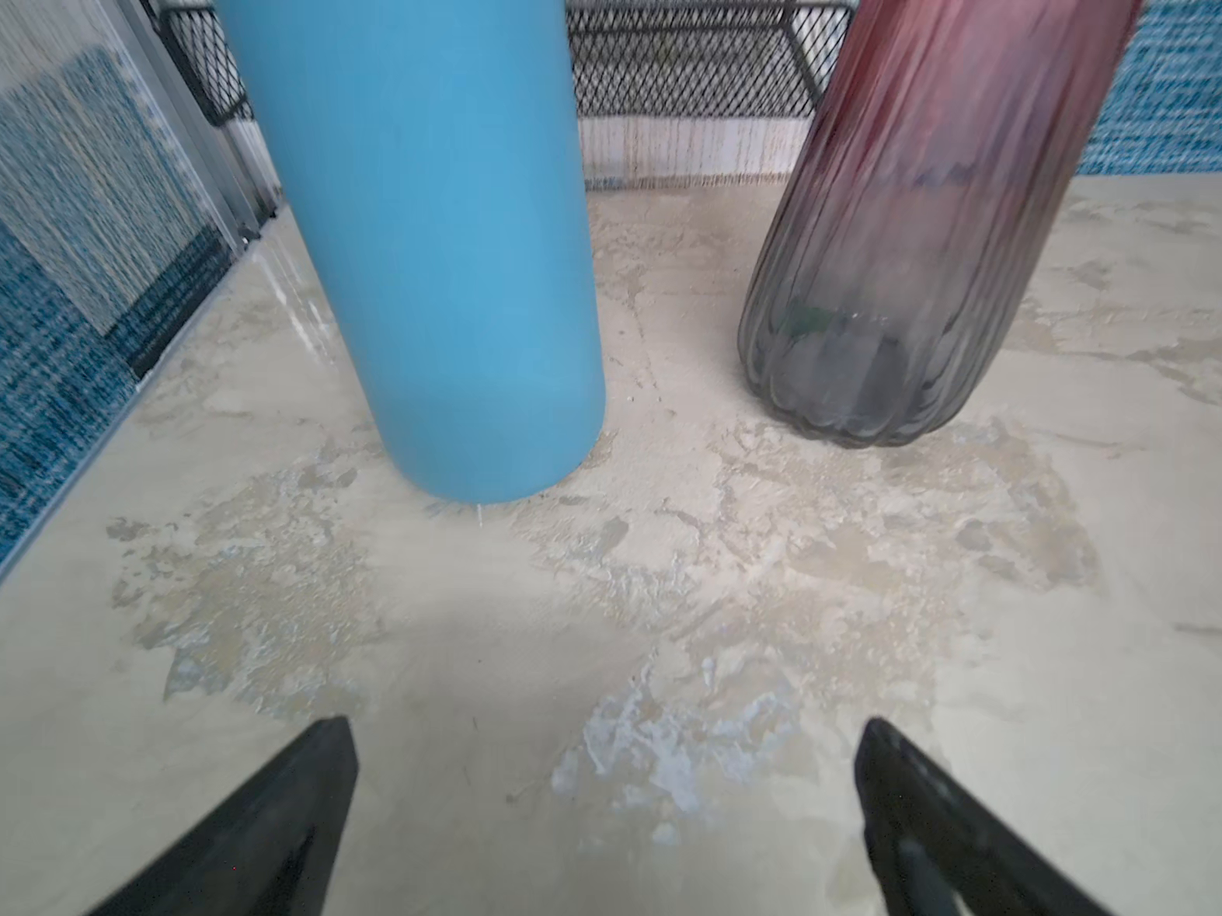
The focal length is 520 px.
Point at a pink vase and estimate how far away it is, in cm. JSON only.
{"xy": [962, 105], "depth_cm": 15.0}
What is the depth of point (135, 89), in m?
0.347
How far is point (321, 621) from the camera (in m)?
0.191
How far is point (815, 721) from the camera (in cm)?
16.5
